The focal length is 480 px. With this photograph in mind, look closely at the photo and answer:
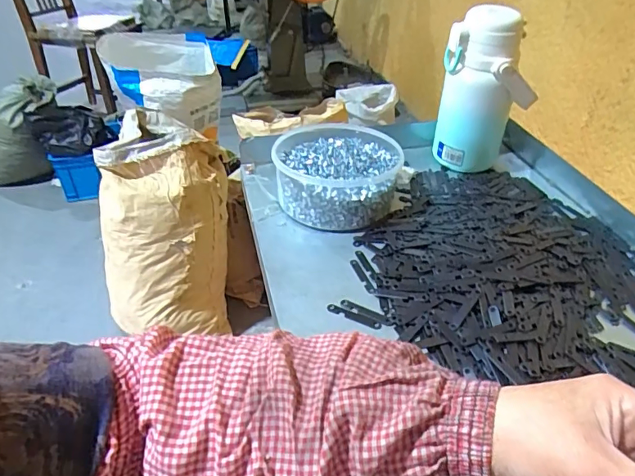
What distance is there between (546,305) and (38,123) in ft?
6.655

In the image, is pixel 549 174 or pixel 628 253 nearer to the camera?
pixel 628 253

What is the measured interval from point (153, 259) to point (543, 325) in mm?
1021

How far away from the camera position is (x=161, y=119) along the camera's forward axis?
1.401m

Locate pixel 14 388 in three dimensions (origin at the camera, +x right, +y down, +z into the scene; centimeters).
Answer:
(-15.3, 7.6, 24.9)

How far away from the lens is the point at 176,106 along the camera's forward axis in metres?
1.450

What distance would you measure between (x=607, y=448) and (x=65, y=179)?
2.188 m

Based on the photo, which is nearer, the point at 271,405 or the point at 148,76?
the point at 271,405

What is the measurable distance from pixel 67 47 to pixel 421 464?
2.804 m

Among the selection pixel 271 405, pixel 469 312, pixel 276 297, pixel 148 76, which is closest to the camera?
pixel 271 405

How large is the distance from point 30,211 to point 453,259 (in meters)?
2.055

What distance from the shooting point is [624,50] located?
1.342 metres

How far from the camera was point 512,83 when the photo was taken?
561 millimetres

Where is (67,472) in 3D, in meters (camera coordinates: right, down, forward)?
(-0.132, 0.125, 0.260)

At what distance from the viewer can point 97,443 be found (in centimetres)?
26.8

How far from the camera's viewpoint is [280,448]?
0.274m

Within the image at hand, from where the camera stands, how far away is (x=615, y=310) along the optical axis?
43.2 cm

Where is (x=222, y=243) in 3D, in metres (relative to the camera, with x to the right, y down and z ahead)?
(-0.266, 0.015, 1.351)

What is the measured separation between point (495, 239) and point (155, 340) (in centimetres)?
35.1

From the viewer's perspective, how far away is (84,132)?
6.277 feet

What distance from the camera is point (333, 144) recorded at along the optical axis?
59.5cm

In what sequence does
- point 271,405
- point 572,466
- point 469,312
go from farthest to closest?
point 469,312 → point 271,405 → point 572,466

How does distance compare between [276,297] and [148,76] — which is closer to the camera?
[276,297]
